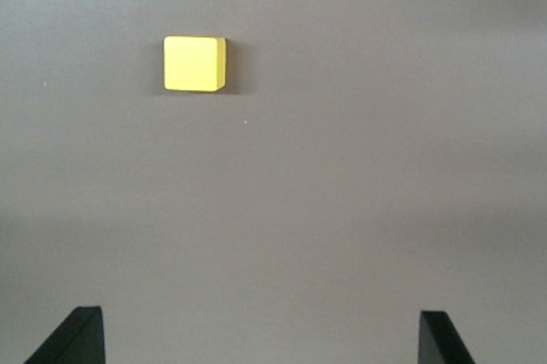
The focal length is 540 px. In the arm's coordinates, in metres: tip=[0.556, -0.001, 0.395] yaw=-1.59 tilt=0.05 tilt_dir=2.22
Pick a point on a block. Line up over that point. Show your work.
Block: pixel (195, 64)
Going straight down, the gripper lands at: (303, 129)
Gap right in the image ≈ -0.098 m
Gap up in the image ≈ 0.069 m
Image right, in the arm's axes = (cos(yaw), sin(yaw)) = (cos(-1.59), sin(-1.59)) = (-0.019, -1.000)
Image up, in the arm's axes = (-sin(yaw), cos(yaw)) = (1.000, -0.019)
Move = gap right * image right + gap up * image up = -0.098 * (-0.019, -1.000) + 0.069 * (1.000, -0.019) = (0.071, 0.097) m
New position = tip + move = (0.556, -0.001) + (0.071, 0.097) = (0.627, 0.096) m
Length of the move = sqrt(0.071^2 + 0.097^2) = 0.120 m
Lined up to begin with (within 0.02 m)? 0.120 >= 0.02, so no
